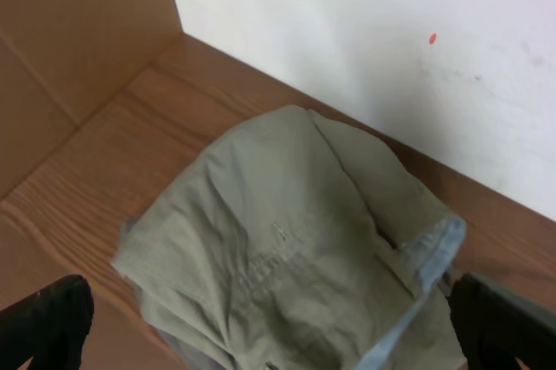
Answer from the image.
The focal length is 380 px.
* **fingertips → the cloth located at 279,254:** 28.2 cm
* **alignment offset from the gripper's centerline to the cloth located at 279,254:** right 0.6 cm / down 17.4 cm
